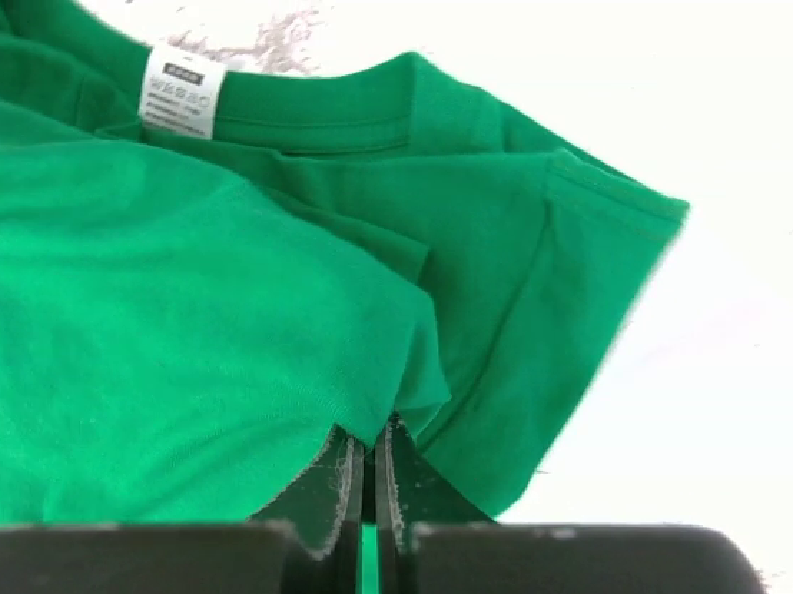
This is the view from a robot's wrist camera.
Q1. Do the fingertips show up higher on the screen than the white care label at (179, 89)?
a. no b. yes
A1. a.

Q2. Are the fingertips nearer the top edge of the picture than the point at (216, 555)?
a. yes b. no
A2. a.

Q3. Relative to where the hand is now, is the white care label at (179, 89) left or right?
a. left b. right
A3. a.

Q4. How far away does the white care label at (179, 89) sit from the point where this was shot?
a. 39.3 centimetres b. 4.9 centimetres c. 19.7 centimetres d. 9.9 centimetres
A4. c.

